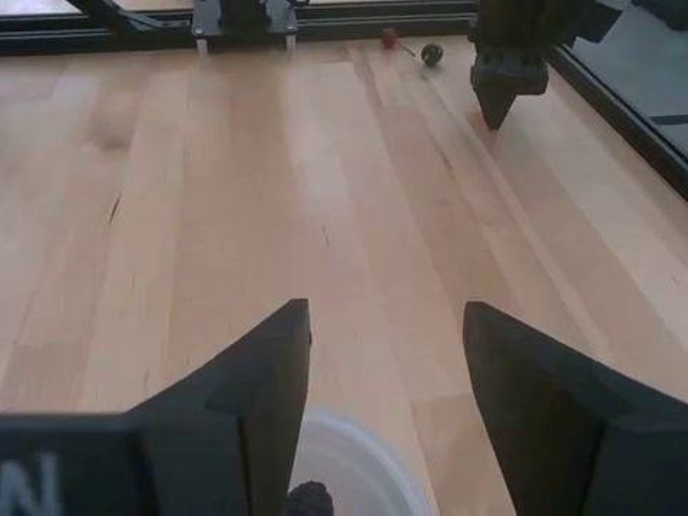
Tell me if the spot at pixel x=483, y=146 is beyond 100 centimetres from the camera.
No
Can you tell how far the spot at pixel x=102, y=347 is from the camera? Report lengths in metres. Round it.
Somewhere near 0.29 metres.
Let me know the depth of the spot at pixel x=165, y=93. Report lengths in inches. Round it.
About 20 inches from the camera.
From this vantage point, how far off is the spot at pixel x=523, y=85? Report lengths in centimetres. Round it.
Around 37 centimetres.
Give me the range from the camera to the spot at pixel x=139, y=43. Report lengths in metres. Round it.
The depth is 0.57 metres.
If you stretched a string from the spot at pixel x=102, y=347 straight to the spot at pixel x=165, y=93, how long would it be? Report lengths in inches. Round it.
Around 13 inches, point to point.
